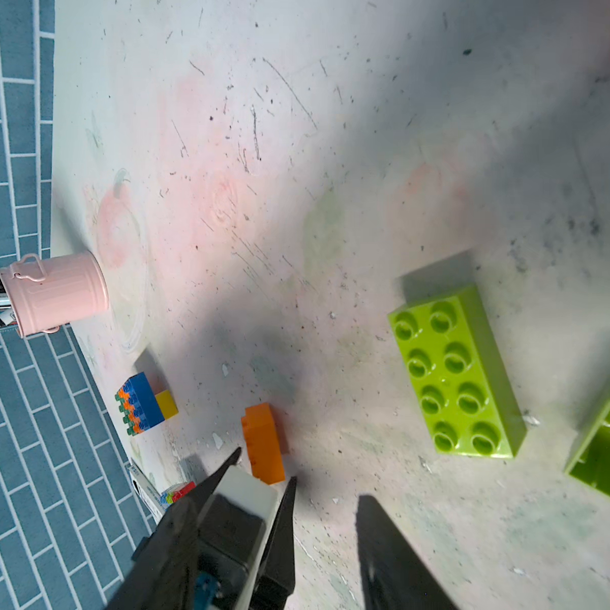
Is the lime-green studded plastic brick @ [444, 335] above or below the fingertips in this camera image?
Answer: above
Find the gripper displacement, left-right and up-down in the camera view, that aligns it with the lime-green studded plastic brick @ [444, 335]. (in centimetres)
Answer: right by 7.0 centimetres and up by 1.9 centimetres
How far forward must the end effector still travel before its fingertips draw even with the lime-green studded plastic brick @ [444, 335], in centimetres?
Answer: 5.8 centimetres
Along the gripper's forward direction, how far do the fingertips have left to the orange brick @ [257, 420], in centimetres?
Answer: 15.0 centimetres
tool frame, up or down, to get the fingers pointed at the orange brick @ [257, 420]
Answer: down
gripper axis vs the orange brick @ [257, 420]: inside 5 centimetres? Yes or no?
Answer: no
